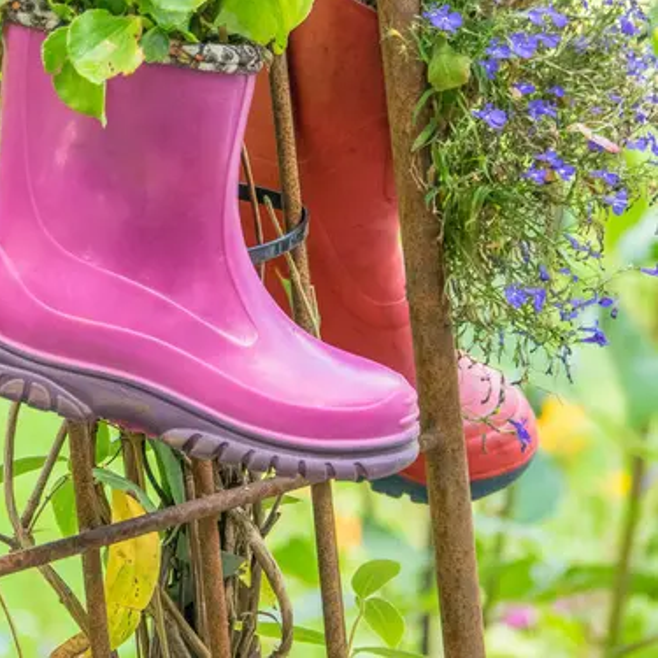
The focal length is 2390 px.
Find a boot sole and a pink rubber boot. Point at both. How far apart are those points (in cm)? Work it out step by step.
Boot sole: pixel (157, 414), depth ≈ 105.0 cm
Pink rubber boot: pixel (157, 283), depth ≈ 106.3 cm
Gap in the image plane ≈ 5.7 cm
Depth gap = 106.3 - 105.0 = 1.3 cm
Distance = √(gap in the image plane² + depth gap²) = √(5.7² + 1.3²) = 5.8 cm
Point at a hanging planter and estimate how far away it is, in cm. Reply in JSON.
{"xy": [146, 88], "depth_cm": 104.2}
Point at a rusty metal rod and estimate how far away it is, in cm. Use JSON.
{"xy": [135, 527], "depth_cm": 111.7}
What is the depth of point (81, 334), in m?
1.040
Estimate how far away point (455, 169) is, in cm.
121.1
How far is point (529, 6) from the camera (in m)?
1.246
